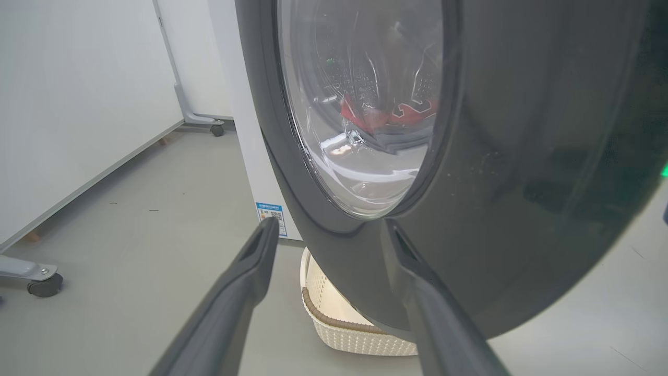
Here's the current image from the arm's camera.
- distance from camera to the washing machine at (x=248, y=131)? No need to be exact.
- About 502 mm from the camera.
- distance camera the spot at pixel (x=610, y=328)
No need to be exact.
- Approximately 495 mm.
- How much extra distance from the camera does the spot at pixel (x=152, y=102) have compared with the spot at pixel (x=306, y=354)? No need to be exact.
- 537 mm more distance.
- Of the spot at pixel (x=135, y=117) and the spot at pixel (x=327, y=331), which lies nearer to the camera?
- the spot at pixel (x=327, y=331)
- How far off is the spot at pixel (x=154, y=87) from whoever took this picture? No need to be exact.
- Depth: 1013 mm.
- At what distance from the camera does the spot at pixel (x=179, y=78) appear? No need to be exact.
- It's about 1131 mm away.
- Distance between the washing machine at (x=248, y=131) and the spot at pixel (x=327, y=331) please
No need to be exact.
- 392 mm
